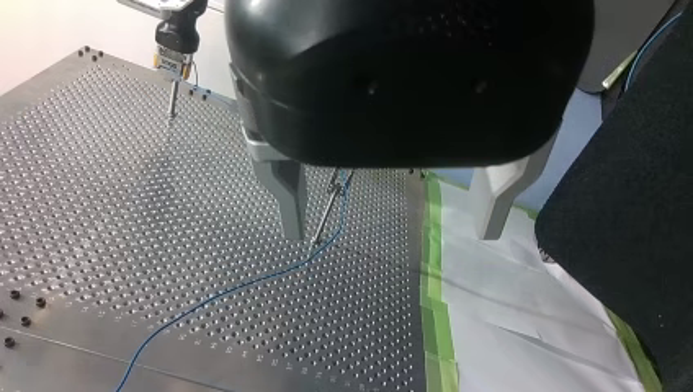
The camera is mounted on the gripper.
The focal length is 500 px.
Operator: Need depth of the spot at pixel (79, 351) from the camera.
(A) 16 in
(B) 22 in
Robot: (B)
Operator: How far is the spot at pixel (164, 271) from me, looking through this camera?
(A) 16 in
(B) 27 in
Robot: (B)
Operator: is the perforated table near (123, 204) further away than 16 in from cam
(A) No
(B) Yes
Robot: (B)
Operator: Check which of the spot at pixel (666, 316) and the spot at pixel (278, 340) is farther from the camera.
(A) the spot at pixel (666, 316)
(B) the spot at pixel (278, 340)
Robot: (A)
